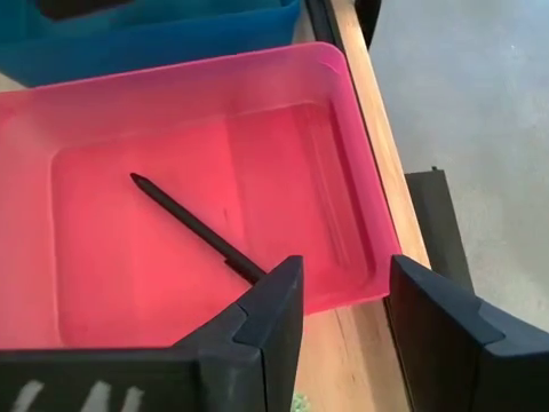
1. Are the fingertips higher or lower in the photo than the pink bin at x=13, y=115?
Lower.
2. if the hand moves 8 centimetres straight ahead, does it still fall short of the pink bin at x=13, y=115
Yes.
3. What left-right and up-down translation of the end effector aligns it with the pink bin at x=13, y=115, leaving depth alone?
22.6 centimetres to the left, then 2.5 centimetres up.
